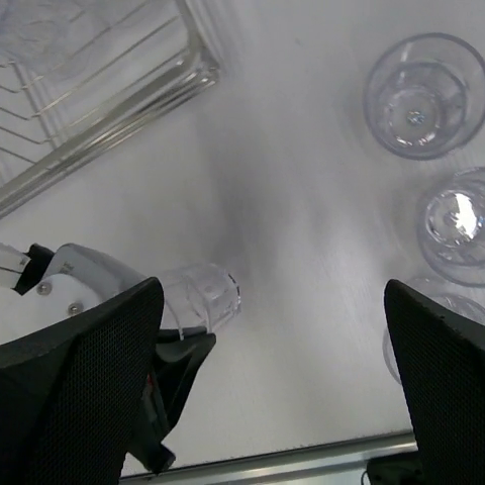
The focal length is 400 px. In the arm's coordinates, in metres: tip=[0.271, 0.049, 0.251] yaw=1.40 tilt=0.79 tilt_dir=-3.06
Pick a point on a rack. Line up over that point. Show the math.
Rack: at (28, 128)
Spot straight below the gripper: (338, 234)
Gap right in the image ≈ -0.350 m
Gap up in the image ≈ 0.112 m
Image right, in the arm's axes = (cos(yaw), sin(yaw)) = (cos(1.40), sin(1.40)) = (0.170, 0.985)
Image up, in the arm's axes = (-sin(yaw), cos(yaw)) = (-0.985, 0.170)
Move = gap right × image right + gap up × image up = -0.350 × (0.170, 0.985) + 0.112 × (-0.985, 0.170) = (-0.170, -0.326) m
Target = tip + move = (0.271, 0.049) + (-0.170, -0.326) = (0.101, -0.277) m
Length of the move = √((-0.170)² + (-0.326)²) = 0.368 m
Already lined up (within 0.02 m)? 0.368 ≥ 0.02, so no
